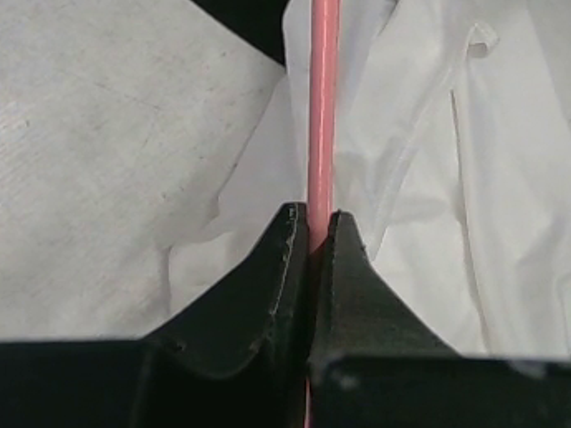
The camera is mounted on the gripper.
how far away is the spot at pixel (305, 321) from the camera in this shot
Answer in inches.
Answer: 3.4 in.
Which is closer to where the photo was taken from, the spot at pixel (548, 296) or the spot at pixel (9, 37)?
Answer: The spot at pixel (9, 37).
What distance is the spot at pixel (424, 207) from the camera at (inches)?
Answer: 13.5 in.
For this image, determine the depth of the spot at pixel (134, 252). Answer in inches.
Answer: 11.5 in.
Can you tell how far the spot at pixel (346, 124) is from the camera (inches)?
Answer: 12.9 in.
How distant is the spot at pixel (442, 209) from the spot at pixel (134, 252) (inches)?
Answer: 6.3 in.
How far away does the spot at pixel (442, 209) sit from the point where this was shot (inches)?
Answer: 13.6 in.
